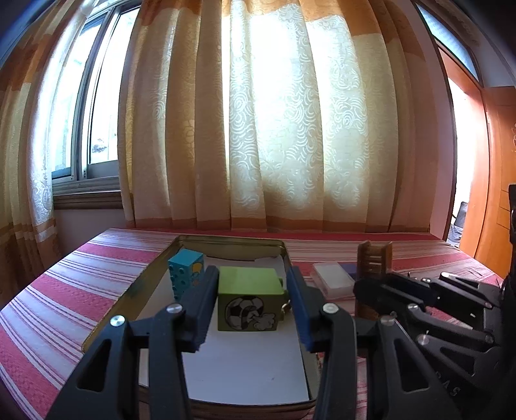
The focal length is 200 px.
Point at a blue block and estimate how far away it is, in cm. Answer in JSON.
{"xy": [185, 271], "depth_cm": 21.9}
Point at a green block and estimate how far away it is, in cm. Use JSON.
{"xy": [248, 300], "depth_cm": 9.9}
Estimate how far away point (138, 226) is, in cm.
51.2
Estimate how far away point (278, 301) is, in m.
0.10
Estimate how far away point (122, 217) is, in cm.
53.8
